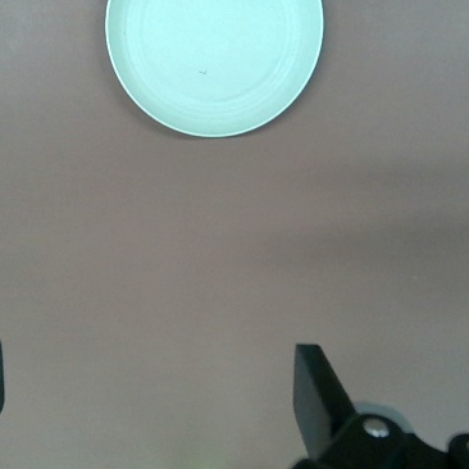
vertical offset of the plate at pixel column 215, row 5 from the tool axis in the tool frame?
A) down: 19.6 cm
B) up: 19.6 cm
B
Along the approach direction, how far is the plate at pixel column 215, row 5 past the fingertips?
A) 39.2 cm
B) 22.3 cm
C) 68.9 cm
A
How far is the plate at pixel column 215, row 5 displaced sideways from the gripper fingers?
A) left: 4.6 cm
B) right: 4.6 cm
B
